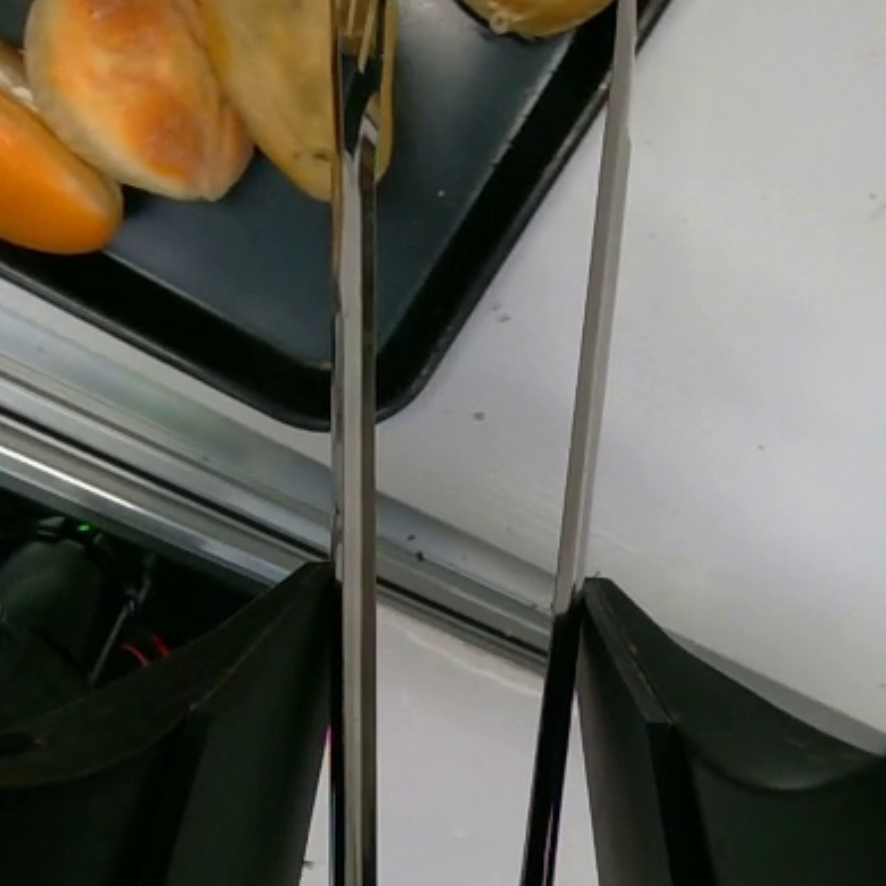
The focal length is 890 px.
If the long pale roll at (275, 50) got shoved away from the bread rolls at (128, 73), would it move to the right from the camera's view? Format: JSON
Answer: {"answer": "yes"}
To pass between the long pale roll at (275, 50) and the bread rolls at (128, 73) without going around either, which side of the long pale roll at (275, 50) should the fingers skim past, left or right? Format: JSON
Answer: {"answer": "left"}
